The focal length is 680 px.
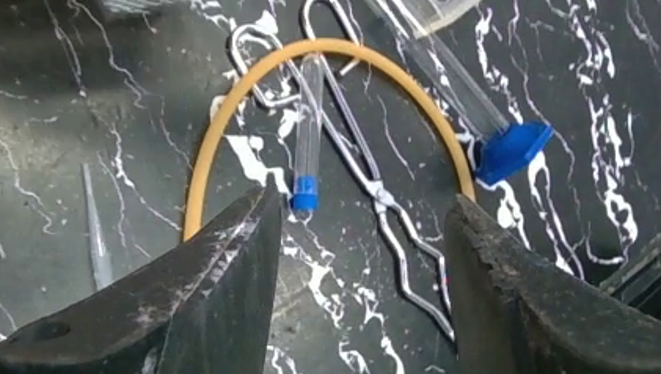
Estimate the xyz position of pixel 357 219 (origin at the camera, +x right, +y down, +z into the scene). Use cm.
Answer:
(1.6, 1.7, 38.4)

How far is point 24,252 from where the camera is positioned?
0.990ft

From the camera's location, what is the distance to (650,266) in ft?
1.653

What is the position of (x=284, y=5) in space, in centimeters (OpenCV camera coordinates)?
(-2.5, -10.2, 37.5)

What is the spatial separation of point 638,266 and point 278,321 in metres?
0.290

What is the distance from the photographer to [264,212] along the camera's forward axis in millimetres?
137

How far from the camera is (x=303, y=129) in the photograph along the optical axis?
371mm

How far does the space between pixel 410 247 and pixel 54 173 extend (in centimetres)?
19.6

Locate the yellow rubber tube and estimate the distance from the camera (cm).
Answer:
[343,46], 37.8 cm

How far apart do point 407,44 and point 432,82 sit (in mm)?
28

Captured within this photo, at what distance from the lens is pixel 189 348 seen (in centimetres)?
8.7

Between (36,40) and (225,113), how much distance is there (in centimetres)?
9.3

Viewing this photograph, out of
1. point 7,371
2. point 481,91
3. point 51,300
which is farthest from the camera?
point 481,91

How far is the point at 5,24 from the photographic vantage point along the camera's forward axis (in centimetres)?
30.5

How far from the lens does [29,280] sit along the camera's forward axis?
0.990 feet

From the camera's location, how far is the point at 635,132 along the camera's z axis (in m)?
0.514

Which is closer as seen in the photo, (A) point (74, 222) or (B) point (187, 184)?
(A) point (74, 222)
